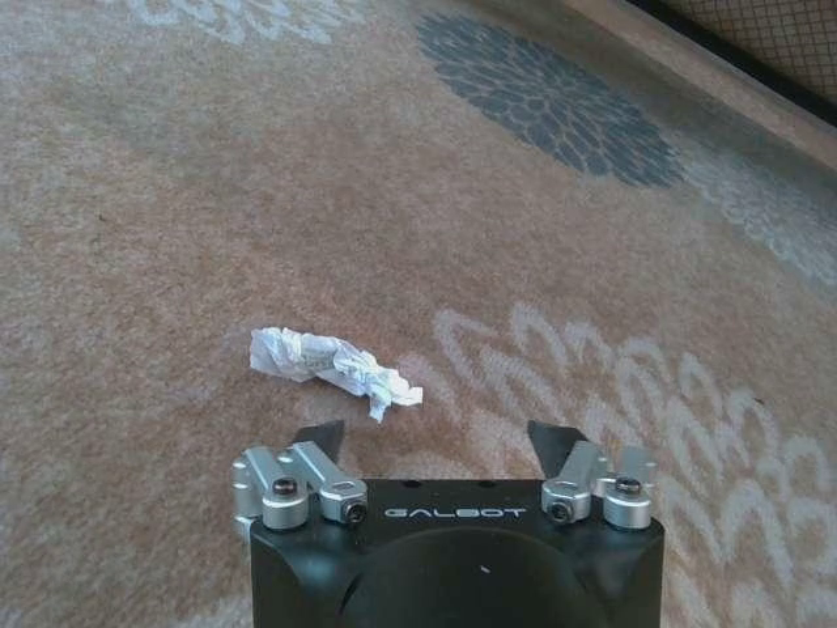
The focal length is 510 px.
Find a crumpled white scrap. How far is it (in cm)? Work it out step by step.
Position in the image: (334, 364)
Edge pixels: (251, 335), (416, 403)
Size in the image = √((416 - 251)² + (403 - 335)²) = 178 px
Actual size ≈ 7.6 cm
Distance = focal length · actual size / size in the image = 510 · 7.6 / 178 = 21.8 cm
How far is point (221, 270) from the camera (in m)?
0.258
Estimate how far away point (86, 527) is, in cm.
16.6
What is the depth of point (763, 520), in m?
0.287
